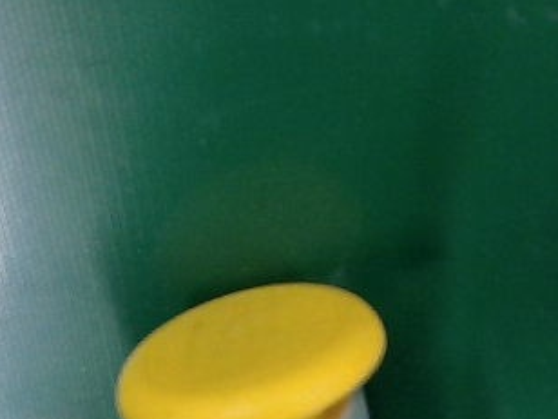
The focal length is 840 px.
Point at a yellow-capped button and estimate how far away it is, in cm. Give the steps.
Pixel: (252, 370)
Edge pixels: (120, 379), (382, 357)
Apparent size = sqrt((382 - 120)**2 + (379 - 357)**2) = 263 px
Physical size ~ 3.7 cm
Depth = focal length * physical size / apparent size = 840 * 3.7 / 263 = 11.8 cm
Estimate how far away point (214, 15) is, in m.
0.114
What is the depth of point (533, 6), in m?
0.114
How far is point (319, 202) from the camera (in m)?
0.126
